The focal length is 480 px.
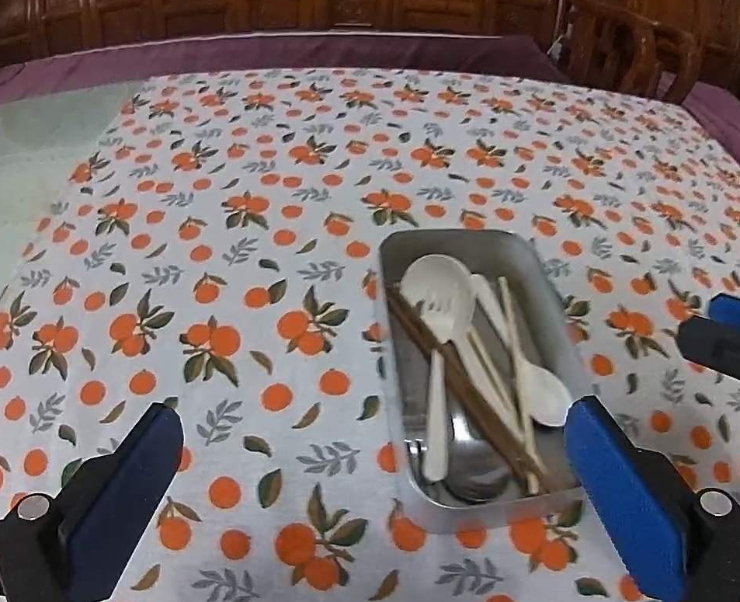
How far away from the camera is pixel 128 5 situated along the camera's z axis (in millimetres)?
1090

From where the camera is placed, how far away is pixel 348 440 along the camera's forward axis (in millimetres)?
299

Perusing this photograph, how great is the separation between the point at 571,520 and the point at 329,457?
0.528 feet

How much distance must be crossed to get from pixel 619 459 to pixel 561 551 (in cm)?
21.2

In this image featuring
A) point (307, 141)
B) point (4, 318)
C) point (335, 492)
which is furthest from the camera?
point (307, 141)

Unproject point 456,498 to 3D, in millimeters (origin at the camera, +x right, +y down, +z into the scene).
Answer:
(51, 118, 265)

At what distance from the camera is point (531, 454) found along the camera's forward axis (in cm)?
27.4

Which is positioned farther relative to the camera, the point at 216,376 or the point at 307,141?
the point at 307,141

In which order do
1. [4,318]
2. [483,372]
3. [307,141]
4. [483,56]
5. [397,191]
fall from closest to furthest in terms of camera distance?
[483,372]
[4,318]
[397,191]
[307,141]
[483,56]

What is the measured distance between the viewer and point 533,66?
1065 mm

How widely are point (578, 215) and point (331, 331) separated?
298 millimetres

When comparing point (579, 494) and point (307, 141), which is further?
point (307, 141)

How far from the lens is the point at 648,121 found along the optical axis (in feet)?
2.190

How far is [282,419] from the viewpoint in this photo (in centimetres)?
30.7

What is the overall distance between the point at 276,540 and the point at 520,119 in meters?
0.597

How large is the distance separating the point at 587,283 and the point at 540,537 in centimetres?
23.8

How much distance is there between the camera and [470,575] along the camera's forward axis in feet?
0.793

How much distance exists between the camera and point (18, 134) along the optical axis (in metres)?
0.563

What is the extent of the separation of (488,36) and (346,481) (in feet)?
4.269

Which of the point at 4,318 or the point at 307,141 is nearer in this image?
the point at 4,318

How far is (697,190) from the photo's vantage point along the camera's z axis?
0.533 metres

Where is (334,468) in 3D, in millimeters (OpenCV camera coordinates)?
(-22, 105, 286)

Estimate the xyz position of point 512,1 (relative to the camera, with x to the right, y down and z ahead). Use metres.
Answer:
(0.415, -0.863, 1.148)
